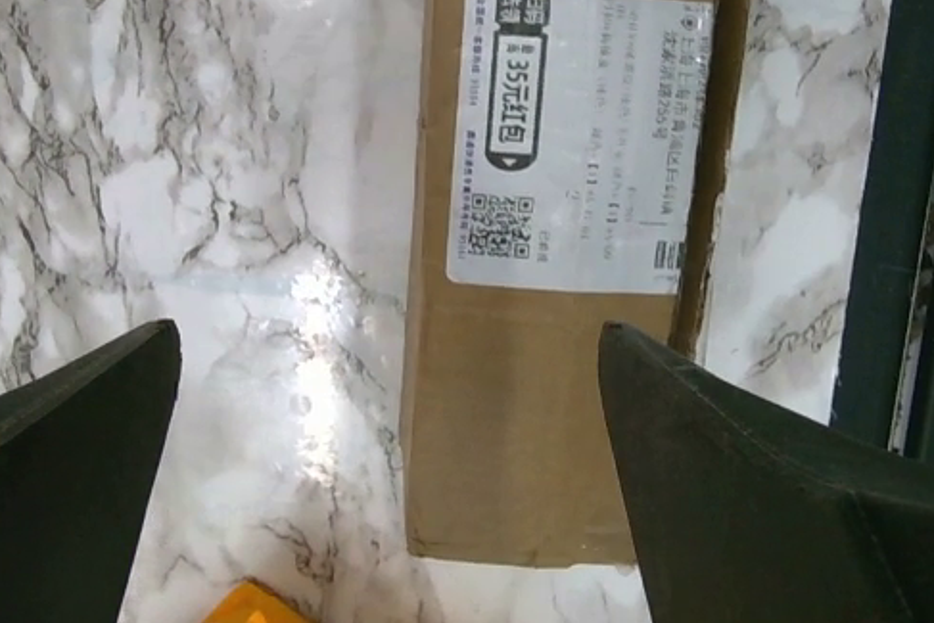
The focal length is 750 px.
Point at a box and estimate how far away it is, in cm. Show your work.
Position in the image: (578, 332)
Edges: (419, 157), (695, 175)
Span in the image = √((695 − 419)² + (175 − 157)²) = 277 px
Actual span ≈ 7.2 cm
Depth = focal length × actual span ÷ span in the image = 750 × 7.2 ÷ 277 = 19.5 cm
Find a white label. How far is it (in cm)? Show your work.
Position in the image: (582, 137)
Edges: (457, 132), (698, 151)
Span in the image = √((698 − 457)² + (151 − 132)²) = 242 px
Actual span ≈ 6.3 cm
Depth = focal length × actual span ÷ span in the image = 750 × 6.3 ÷ 242 = 19.5 cm
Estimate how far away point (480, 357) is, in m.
0.202
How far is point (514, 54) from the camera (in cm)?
18.8
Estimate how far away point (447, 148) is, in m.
0.193
